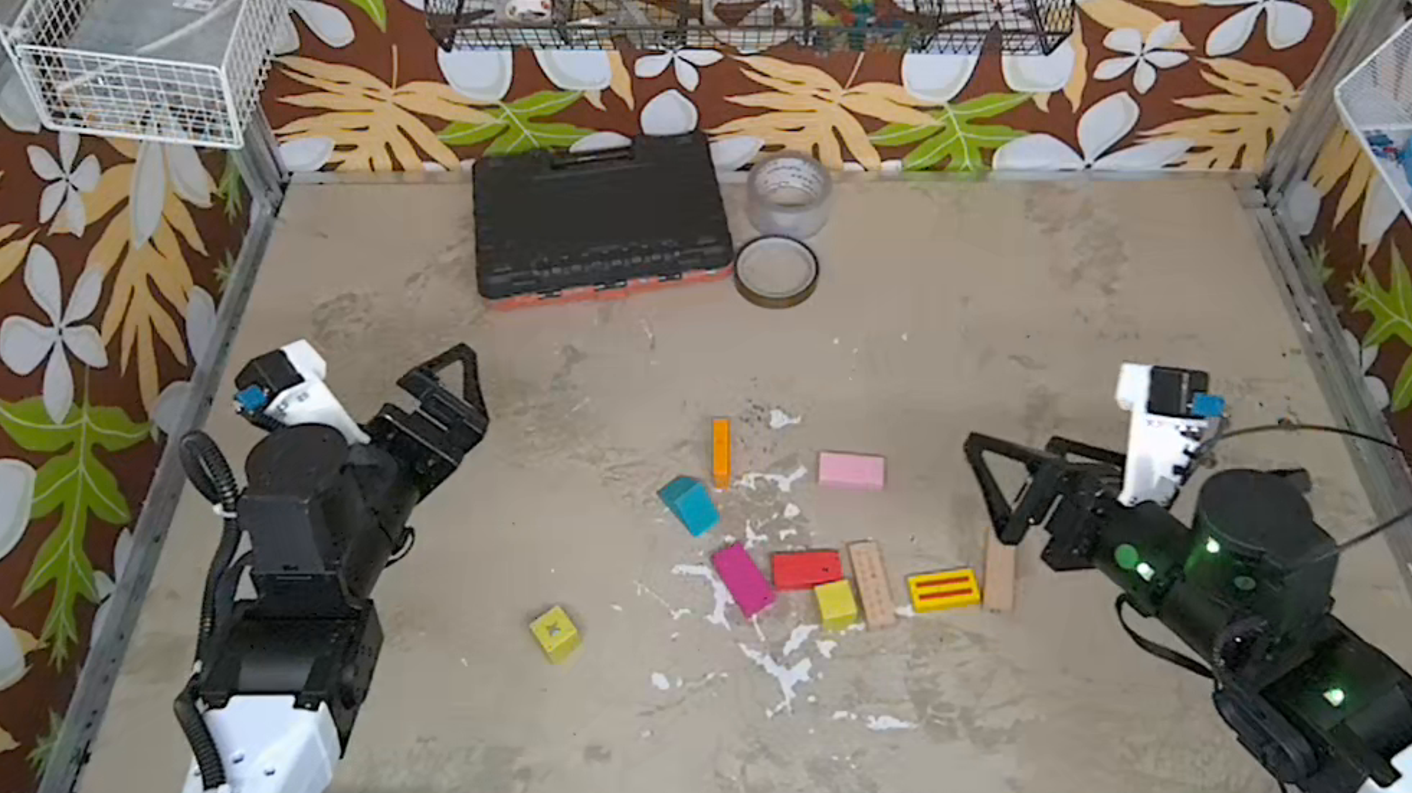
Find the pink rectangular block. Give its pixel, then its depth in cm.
(839, 471), 97.5 cm
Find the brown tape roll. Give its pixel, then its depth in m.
(779, 271), 1.145 m
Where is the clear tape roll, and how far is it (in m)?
(789, 190), 1.214 m
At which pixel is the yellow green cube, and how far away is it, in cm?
(553, 631), 87.0 cm
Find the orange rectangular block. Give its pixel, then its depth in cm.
(721, 433), 98.8 cm
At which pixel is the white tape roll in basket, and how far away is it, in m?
(756, 3), 1.098 m
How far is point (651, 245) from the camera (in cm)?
109.1
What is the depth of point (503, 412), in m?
1.034
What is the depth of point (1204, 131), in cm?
122.0
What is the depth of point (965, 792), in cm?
82.3
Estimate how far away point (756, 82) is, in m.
1.158
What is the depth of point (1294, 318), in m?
1.126
